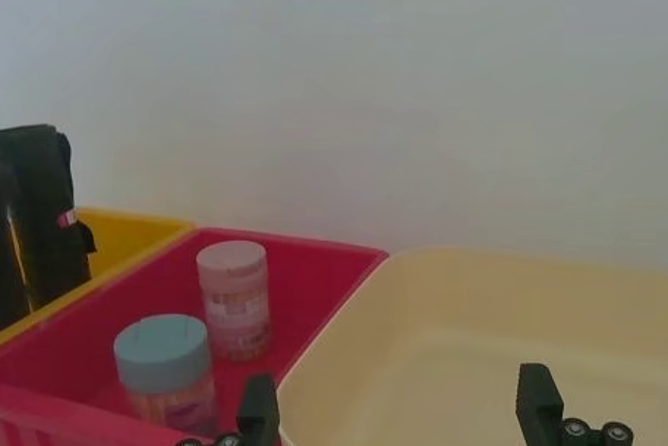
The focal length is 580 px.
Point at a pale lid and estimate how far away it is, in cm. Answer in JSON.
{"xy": [232, 258], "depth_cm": 40.9}
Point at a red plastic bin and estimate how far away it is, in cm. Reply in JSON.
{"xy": [53, 418], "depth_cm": 27.6}
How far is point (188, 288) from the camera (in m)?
0.477
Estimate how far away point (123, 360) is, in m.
0.296
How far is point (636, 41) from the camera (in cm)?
39.8
